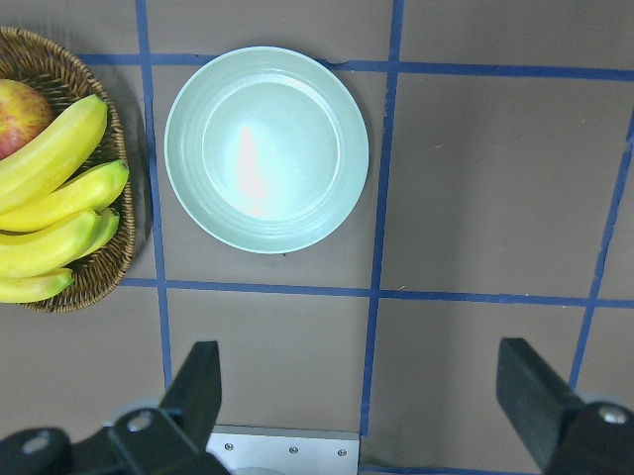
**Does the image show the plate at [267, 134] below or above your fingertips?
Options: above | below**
above

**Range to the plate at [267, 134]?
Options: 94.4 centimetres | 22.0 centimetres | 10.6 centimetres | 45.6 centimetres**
45.6 centimetres

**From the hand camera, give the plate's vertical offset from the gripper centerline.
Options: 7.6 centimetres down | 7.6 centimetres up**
7.6 centimetres up

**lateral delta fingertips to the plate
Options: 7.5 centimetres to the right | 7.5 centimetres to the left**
7.5 centimetres to the left

